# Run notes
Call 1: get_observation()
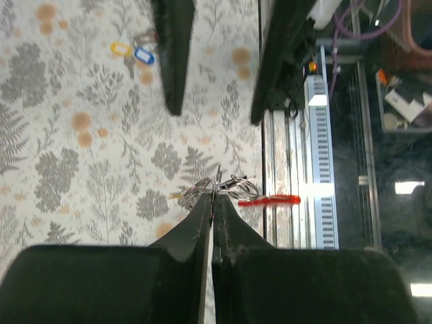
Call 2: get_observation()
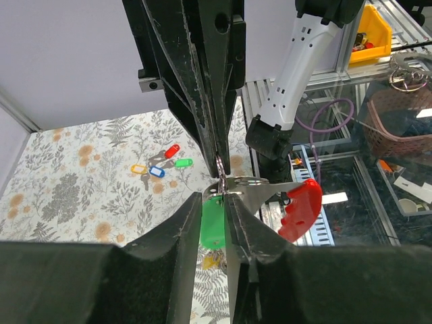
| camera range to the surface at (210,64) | 139 millimeters. |
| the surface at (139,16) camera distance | 152 millimeters. |
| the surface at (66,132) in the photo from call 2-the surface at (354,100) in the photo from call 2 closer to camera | The surface at (354,100) in the photo from call 2. |
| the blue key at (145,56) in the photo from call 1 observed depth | 552 millimeters. |
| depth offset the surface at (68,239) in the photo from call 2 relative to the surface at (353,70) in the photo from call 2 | -158 millimeters. |
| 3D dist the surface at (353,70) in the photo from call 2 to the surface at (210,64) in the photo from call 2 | 793 millimeters. |
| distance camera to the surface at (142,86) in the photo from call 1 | 544 millimeters. |
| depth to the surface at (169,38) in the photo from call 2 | 136 millimeters. |
